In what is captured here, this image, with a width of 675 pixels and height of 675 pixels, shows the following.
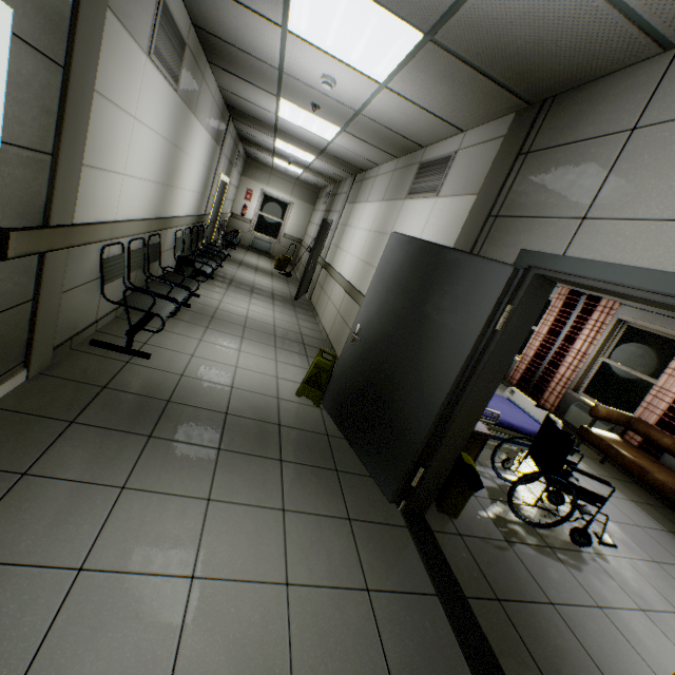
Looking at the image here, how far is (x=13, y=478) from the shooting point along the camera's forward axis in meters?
1.83

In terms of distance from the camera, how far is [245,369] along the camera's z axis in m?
4.02

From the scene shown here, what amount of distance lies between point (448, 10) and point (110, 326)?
4.11m

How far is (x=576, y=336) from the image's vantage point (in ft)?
22.7

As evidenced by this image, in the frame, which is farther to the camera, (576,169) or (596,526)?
(596,526)

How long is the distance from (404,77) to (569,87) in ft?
4.42

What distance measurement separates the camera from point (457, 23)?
7.01ft

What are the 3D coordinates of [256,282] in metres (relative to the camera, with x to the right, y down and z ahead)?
(-2.11, -1.45, 8.83)

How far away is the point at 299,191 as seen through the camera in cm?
1356

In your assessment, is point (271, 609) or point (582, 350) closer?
point (271, 609)

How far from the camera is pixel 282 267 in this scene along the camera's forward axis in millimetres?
11516

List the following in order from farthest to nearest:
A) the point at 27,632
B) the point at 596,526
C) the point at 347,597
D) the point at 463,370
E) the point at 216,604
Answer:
the point at 596,526, the point at 463,370, the point at 347,597, the point at 216,604, the point at 27,632

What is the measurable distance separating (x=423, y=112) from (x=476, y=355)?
2707 millimetres

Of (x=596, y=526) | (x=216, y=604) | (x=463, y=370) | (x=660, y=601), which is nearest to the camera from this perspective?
(x=216, y=604)

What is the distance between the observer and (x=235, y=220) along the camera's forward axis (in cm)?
1350

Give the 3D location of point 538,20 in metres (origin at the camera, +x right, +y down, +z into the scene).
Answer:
(1.12, -1.76, 1.88)

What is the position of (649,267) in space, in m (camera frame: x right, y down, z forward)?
(1.44, -0.32, 1.56)

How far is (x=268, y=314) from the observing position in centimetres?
648

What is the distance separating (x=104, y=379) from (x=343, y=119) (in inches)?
170

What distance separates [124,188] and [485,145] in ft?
11.3

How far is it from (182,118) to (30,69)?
9.68ft

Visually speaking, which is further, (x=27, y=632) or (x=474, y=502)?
(x=474, y=502)

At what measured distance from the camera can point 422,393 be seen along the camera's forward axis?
8.72 feet
